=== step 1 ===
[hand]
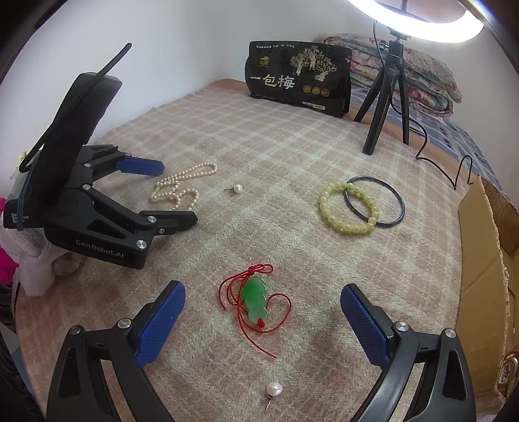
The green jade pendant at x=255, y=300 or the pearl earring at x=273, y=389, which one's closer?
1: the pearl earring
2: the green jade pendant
1: the pearl earring
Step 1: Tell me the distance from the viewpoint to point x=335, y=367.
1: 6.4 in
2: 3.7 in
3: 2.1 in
2: 3.7 in
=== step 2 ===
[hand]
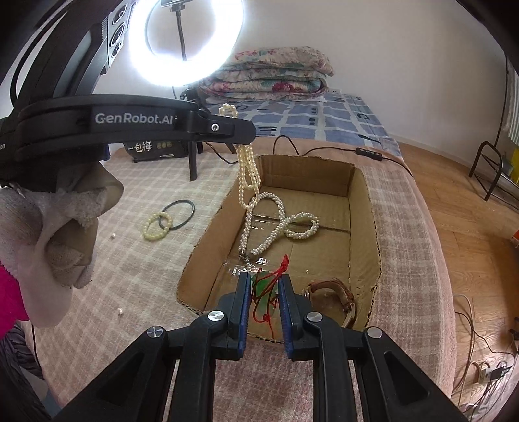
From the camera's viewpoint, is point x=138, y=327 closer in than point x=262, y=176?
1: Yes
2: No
1: Yes
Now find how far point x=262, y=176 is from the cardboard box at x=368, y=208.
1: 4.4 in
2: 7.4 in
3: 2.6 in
2: 7.4 in
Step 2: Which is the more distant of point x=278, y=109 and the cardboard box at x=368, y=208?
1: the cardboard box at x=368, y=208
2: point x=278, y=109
2: point x=278, y=109
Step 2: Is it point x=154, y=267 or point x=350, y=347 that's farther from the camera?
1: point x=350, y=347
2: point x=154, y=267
2: point x=154, y=267
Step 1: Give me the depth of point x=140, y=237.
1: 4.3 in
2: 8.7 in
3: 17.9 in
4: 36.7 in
1: 4.3 in
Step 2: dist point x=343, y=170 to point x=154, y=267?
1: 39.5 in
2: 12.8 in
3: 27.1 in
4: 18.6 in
2: 12.8 in
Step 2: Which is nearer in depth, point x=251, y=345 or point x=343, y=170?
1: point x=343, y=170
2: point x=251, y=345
2: point x=251, y=345
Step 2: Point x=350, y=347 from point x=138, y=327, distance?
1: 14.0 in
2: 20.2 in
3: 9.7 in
3: 9.7 in
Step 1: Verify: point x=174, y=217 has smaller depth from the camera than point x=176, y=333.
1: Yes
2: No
2: No
